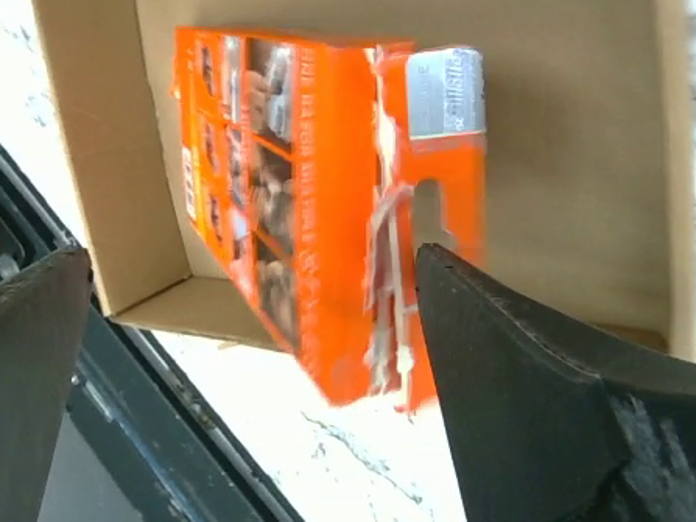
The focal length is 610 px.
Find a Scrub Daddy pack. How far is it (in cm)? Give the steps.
Position in the image: (310, 134)
Edge pixels: (318, 386), (334, 39)
Size in pixels = √((334 − 318)² + (386 − 39)²) = 347 px
Real size ≈ 9.4 cm
Depth = focal length × real size ÷ size in pixels = 610 × 9.4 ÷ 347 = 16.5 cm
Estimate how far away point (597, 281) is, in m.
0.228
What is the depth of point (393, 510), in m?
0.318
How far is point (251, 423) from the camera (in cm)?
37.0
